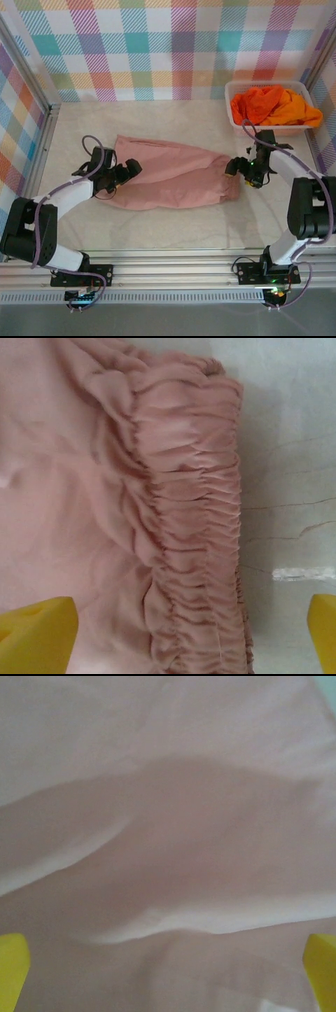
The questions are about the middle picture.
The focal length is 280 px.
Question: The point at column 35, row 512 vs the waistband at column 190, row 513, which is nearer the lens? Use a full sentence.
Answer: Of the waistband at column 190, row 513 and the point at column 35, row 512, the one nearer the lens is the waistband at column 190, row 513.

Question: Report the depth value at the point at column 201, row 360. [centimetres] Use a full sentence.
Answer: In camera coordinates, the point at column 201, row 360 has a depth of 9.0 centimetres.

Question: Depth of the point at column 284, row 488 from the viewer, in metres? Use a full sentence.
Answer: In this image, the depth of the point at column 284, row 488 is roughly 0.117 metres.

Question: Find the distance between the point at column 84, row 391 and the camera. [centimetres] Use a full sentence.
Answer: Seen from the camera, the point at column 84, row 391 lies at a depth of 10.1 centimetres.

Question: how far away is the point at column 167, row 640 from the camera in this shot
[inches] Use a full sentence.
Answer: The range from the camera to the point at column 167, row 640 is 4.4 inches.

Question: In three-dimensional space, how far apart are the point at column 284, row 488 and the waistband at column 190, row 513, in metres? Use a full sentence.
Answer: The straight-line distance between the point at column 284, row 488 and the waistband at column 190, row 513 is 0.050 metres.

